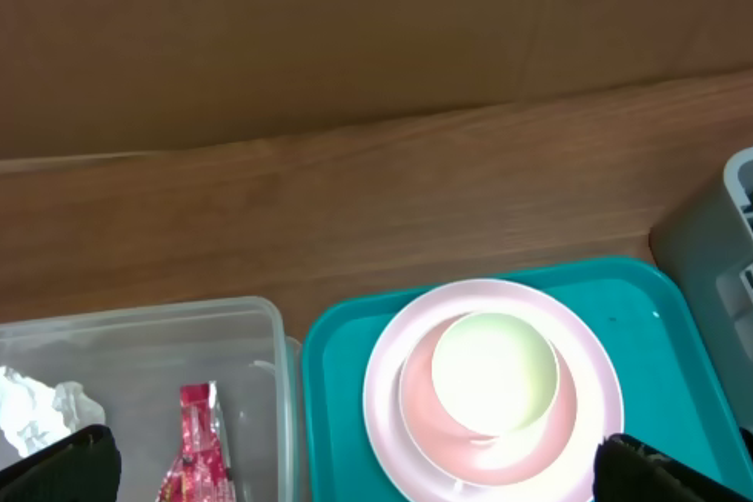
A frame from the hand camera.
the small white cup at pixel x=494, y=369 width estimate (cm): 7.4
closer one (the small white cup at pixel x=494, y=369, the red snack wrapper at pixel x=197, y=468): small white cup
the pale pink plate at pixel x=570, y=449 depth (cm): 34.9
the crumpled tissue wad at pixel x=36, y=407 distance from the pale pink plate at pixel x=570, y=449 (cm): 38.9
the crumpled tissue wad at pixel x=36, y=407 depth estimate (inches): 14.4
